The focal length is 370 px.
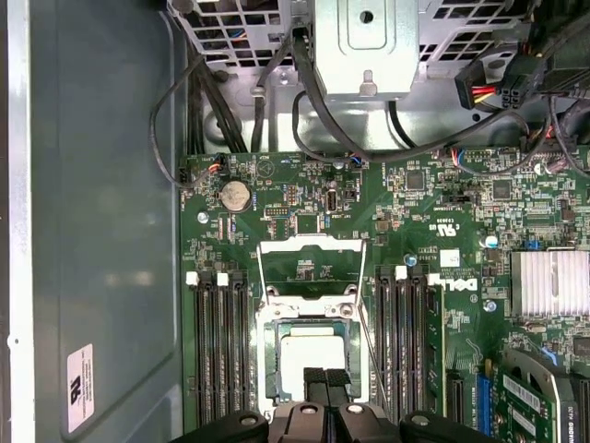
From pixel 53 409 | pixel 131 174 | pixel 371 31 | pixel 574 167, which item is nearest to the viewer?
pixel 53 409

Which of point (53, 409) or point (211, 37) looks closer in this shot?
point (53, 409)

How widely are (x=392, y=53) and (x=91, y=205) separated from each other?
15.1 cm

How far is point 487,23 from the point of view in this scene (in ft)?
0.679

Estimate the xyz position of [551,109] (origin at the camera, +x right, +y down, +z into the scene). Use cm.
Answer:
(16.4, -7.5, 23.0)

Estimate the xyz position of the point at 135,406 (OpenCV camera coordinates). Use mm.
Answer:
(-83, 94, 189)

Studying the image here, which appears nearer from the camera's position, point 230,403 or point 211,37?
point 211,37

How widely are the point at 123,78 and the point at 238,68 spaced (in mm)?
96

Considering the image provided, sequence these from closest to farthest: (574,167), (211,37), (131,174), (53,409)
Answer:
(53,409), (131,174), (211,37), (574,167)

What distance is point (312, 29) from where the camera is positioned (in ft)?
0.579

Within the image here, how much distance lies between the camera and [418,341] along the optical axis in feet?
0.799

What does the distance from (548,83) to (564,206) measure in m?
0.094

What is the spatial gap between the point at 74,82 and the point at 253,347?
186 mm

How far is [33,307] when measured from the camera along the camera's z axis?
0.358 feet

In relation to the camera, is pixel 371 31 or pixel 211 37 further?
pixel 211 37

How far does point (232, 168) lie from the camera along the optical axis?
0.253 m

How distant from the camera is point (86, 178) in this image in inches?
6.00

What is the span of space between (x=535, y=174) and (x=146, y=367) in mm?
275

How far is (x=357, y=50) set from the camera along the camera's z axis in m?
0.169

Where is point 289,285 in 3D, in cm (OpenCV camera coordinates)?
(-0.3, 4.0, 25.1)

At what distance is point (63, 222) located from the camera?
13.7 centimetres

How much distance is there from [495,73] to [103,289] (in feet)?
0.944

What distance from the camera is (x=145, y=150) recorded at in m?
0.210
